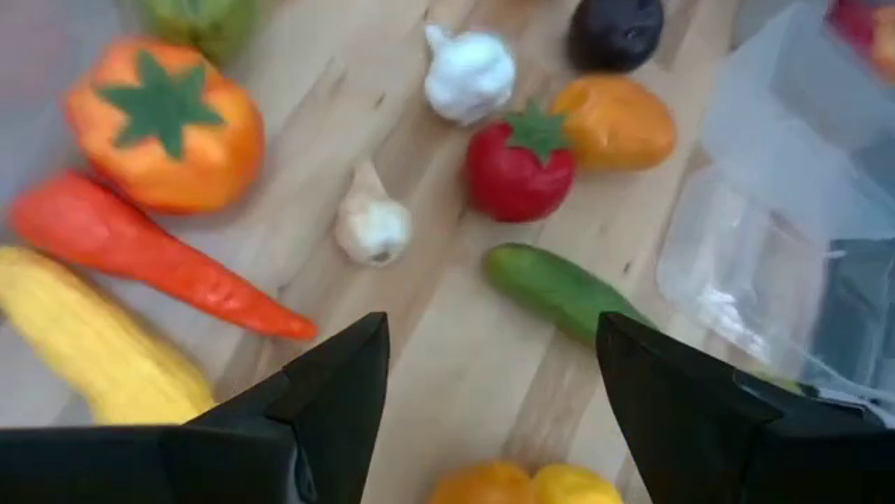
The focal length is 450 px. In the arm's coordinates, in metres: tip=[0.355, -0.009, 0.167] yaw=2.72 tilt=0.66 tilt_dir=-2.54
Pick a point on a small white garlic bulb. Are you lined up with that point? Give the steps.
Small white garlic bulb: pixel (372, 223)
Spot straight below the gripper: (360, 344)
Gap right in the picture ≈ -0.002 m
Gap up in the picture ≈ 0.064 m
Picture right, in the arm's axes = (cos(yaw), sin(yaw)) = (cos(2.72), sin(2.72)) = (-0.912, 0.409)
Picture up, in the arm's axes = (-sin(yaw), cos(yaw)) = (-0.409, -0.912)
Move = gap right × picture right + gap up × picture up = -0.002 × (-0.912, 0.409) + 0.064 × (-0.409, -0.912) = (-0.024, -0.059) m
Target = tip + move = (0.355, -0.009) + (-0.024, -0.059) = (0.331, -0.068) m
Length of the move = √((-0.024)² + (-0.059)²) = 0.064 m
Lined up (within 0.02 m)? 0.064 ≥ 0.02, so no
